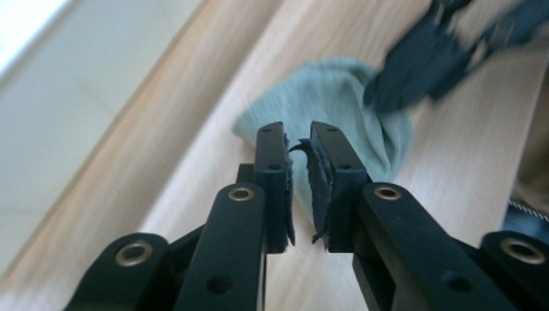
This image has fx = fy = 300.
camera range gap the point at (493, 156) over the point at (277, 209): 95 mm.
camera range gap the point at (264, 21) over the point at (323, 96): 35 mm.
camera range gap the point at (506, 75) over the point at (199, 134): 26 mm.
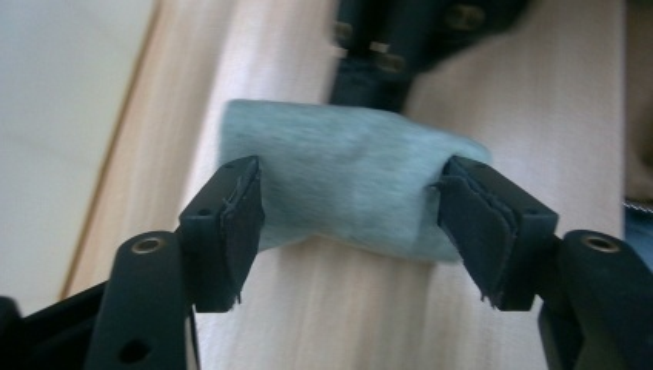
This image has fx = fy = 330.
camera range gap the point at (559, 130) over the point at (313, 184): 44 mm.
camera range gap the point at (51, 276) over the point at (185, 255): 68 mm.
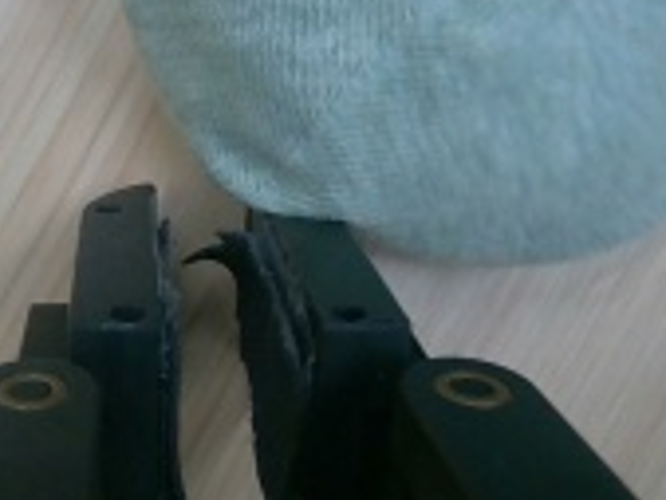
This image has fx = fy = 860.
camera range gap the point at (187, 297) over the point at (76, 458): 46 mm.
